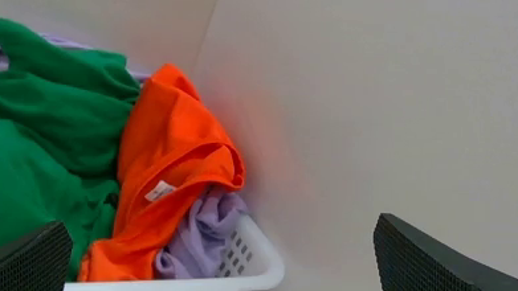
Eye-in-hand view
### Assess: does a 500 mm forward motion of the gripper take the fingertips past the green t-shirt near (x=25, y=146)? Return a boolean.
True

### the spot where the lavender t-shirt near (x=199, y=236) is: what camera-relative move (left/right, up/down, forward/back) gets the orange t-shirt near (x=171, y=160) there? In millimetres, please. Positive means right and up and forward.
[+26, -66, -11]

### Looking at the picture, would you say the green t-shirt near (x=25, y=146) is left or right of the orange t-shirt near (x=171, y=160)?
left

### Compared to the green t-shirt near (x=25, y=146), is the lavender t-shirt near (x=199, y=236) down or up on screen?
down

